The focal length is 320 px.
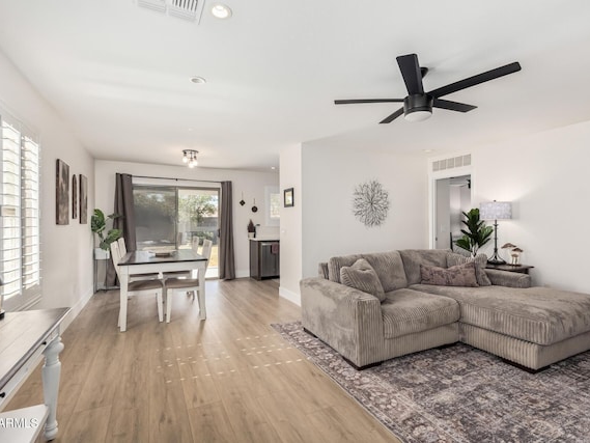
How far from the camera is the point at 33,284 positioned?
267cm

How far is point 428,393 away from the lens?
2.32 meters

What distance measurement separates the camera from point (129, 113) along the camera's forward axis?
11.3 feet

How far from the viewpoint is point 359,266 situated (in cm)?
337

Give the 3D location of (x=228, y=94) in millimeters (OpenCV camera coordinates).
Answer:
(-614, -1170, 2945)

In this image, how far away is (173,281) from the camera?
4.16 meters

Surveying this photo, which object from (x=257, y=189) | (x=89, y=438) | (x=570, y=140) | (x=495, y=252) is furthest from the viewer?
(x=257, y=189)

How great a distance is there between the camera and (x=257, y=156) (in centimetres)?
567

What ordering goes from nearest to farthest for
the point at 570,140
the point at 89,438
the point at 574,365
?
the point at 89,438 < the point at 574,365 < the point at 570,140

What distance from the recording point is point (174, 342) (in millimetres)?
3327

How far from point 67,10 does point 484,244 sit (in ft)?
18.0

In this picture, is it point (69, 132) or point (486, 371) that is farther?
point (69, 132)

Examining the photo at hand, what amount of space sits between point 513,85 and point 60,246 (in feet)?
15.9

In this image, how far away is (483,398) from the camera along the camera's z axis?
2.25 m

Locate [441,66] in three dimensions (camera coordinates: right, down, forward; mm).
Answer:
(1101, -1163, 2387)

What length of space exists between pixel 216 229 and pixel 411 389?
5493 millimetres

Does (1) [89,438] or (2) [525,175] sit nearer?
(1) [89,438]

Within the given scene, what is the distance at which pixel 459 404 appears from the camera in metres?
2.19

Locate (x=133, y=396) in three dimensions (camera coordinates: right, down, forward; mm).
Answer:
(-1168, 1266, 2303)

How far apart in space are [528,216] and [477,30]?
134 inches

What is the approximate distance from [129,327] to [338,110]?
3481mm

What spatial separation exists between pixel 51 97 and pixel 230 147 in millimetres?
2419

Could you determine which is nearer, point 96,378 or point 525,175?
point 96,378
